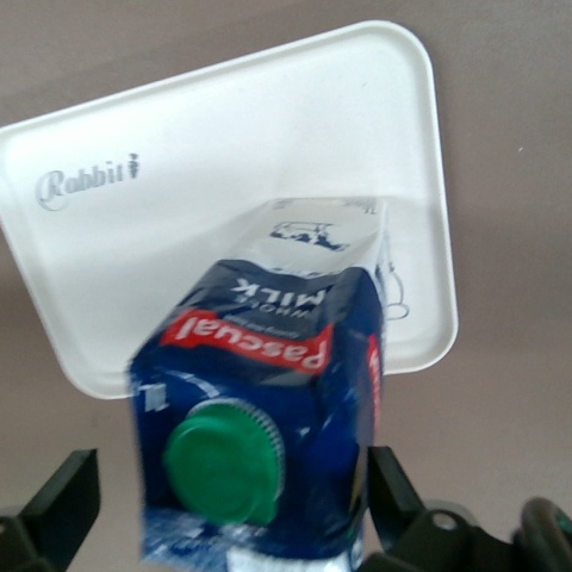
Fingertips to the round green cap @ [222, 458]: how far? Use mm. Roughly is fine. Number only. 33
